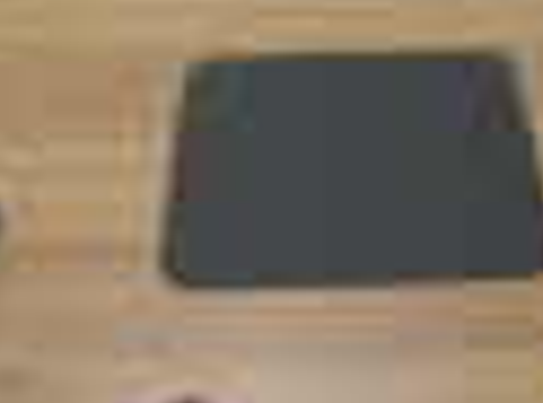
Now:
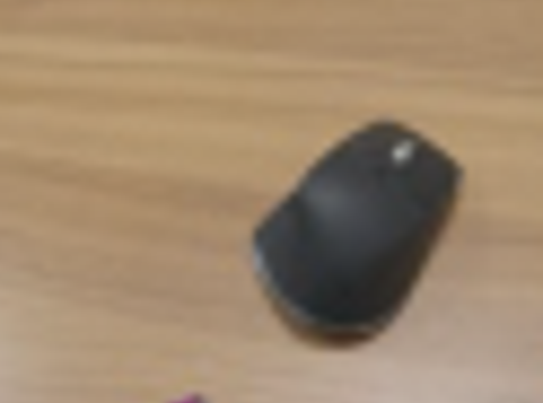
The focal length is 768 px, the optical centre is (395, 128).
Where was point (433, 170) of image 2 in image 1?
out of view
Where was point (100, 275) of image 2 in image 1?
out of view
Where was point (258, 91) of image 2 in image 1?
out of view
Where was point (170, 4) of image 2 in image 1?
out of view
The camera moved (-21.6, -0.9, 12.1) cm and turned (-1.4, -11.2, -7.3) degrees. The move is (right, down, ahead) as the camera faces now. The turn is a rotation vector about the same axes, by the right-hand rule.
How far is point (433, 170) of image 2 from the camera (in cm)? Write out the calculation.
Match in image 1: out of view, so can't triangulate
Depth by eye: about 37.9 cm
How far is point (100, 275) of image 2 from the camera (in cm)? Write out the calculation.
Match in image 1: out of view, so can't triangulate
Depth by eye: about 37.0 cm
